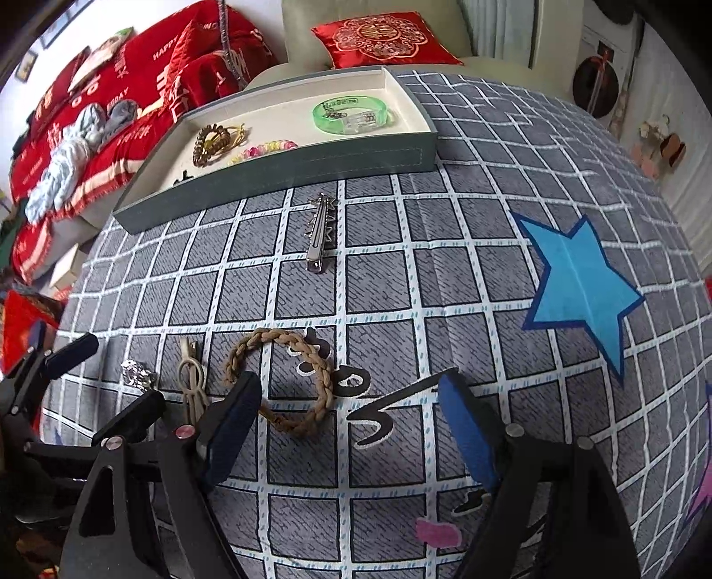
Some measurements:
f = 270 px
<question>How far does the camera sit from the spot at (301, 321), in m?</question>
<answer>0.144</answer>
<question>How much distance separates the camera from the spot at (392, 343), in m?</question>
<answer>0.133</answer>
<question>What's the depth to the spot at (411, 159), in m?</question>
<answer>0.176</answer>
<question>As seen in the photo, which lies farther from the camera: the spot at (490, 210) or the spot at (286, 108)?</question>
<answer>spot at (286, 108)</answer>
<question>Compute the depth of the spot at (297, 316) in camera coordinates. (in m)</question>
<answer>0.145</answer>
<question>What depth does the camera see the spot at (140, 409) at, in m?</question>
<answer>0.106</answer>
